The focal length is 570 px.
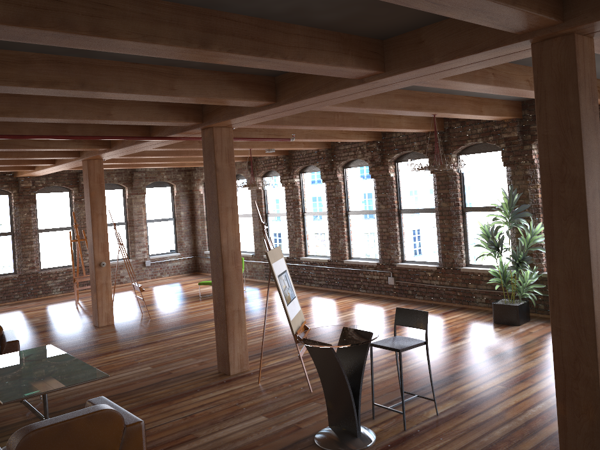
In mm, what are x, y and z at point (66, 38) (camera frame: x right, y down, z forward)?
(-1292, -1029, 3072)

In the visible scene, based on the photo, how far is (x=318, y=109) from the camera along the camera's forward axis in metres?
6.38

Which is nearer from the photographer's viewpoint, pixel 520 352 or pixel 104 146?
pixel 520 352

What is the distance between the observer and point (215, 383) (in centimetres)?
684

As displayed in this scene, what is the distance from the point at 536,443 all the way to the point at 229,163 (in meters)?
4.46

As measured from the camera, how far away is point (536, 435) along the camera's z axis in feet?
16.1

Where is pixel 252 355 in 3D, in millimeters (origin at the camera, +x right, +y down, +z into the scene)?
(-651, 1796, 7954)

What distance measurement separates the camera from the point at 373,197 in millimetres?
11717

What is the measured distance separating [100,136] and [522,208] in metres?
5.94

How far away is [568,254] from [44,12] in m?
3.45

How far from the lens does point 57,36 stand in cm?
303

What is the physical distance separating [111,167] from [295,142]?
490cm

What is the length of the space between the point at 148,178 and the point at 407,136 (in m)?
8.49

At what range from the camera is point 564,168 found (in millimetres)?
3682

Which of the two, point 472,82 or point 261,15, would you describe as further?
point 472,82

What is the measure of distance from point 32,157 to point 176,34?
24.3ft

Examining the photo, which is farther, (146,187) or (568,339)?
(146,187)

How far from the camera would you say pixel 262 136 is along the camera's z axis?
922cm

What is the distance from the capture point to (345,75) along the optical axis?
460 centimetres

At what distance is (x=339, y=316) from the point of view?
1002 centimetres

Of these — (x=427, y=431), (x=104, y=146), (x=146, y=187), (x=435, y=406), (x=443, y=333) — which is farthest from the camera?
(x=146, y=187)

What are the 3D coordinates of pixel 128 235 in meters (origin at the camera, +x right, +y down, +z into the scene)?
(-4.84, 0.29, 16.00)

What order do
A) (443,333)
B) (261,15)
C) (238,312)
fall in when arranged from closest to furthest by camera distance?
(261,15) < (238,312) < (443,333)
